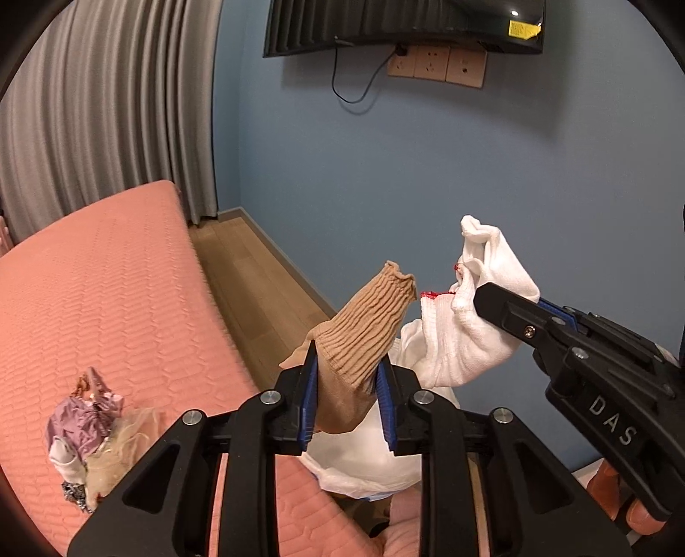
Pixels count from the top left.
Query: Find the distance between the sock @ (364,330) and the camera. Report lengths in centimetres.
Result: ~11 cm
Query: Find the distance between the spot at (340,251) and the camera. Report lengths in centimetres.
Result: ~92 cm
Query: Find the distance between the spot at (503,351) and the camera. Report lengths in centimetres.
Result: ~12 cm
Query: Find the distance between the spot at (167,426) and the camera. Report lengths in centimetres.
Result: ~25 cm
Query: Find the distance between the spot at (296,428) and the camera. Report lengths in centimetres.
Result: ~7 cm
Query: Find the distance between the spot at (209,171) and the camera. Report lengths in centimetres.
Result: ~140 cm
